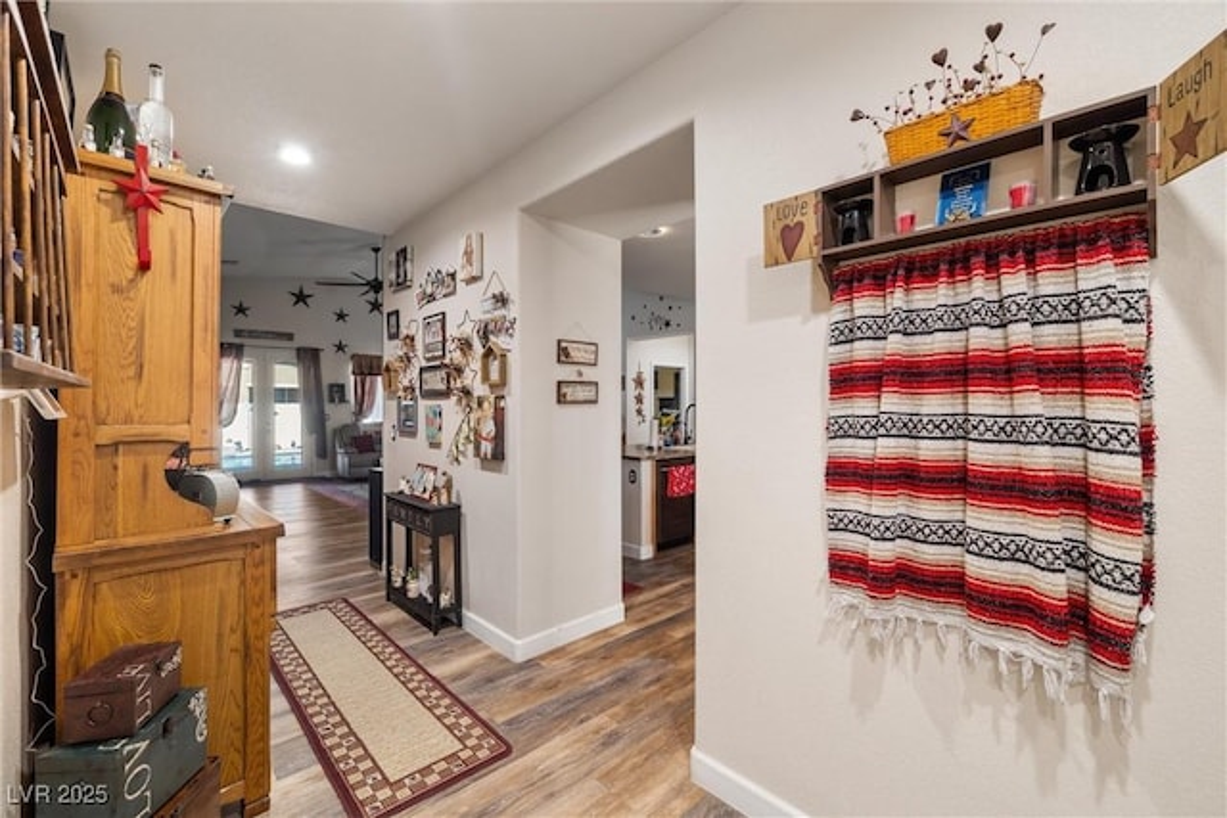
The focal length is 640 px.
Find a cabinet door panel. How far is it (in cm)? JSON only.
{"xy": [138, 359], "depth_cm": 163.9}
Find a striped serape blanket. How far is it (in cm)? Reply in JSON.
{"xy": [999, 449], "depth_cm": 134.4}
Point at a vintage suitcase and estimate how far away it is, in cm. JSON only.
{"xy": [121, 692], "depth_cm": 143.3}
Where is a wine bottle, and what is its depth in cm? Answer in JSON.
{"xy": [112, 108], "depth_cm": 174.9}
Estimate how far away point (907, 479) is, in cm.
148.9
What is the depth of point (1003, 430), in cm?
134.4
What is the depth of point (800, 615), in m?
1.708
